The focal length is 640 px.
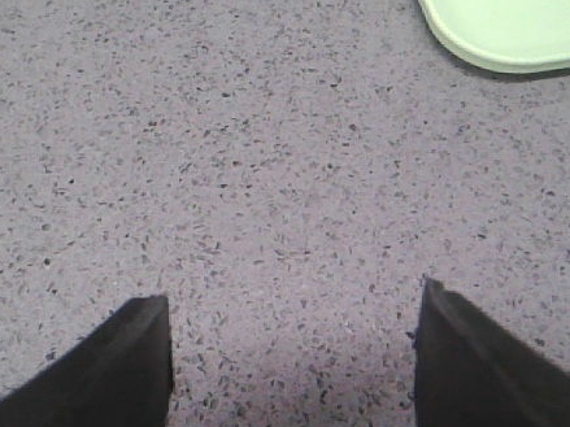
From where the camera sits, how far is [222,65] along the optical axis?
0.262m

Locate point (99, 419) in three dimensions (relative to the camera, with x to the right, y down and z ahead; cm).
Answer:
(-2.4, 2.7, 8.5)

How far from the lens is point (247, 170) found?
0.775 feet

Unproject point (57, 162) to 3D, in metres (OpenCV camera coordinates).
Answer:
(-0.084, -0.019, 0.237)

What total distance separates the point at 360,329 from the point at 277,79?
0.109 meters

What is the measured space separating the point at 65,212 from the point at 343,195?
0.099m

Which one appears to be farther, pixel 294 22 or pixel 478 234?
pixel 294 22

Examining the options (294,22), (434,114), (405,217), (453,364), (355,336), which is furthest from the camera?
(294,22)

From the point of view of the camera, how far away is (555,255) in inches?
8.72

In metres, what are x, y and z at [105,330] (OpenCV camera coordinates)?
(-0.028, 0.018, 0.101)

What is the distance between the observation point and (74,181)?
0.233 meters

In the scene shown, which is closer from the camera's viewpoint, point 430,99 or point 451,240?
point 451,240

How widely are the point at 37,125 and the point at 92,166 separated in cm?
3.1

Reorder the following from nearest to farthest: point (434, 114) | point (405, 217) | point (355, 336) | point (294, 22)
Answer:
1. point (355, 336)
2. point (405, 217)
3. point (434, 114)
4. point (294, 22)

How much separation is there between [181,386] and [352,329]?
5.6 centimetres

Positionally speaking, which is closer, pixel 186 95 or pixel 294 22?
pixel 186 95

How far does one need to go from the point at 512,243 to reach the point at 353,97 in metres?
0.083

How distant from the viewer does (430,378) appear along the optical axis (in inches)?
4.38

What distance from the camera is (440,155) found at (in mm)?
242

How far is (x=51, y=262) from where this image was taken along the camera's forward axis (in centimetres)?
21.7

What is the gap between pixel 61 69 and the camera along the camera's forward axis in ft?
0.852

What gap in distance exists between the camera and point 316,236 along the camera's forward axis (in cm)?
22.3

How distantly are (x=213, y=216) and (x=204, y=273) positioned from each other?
0.022 meters
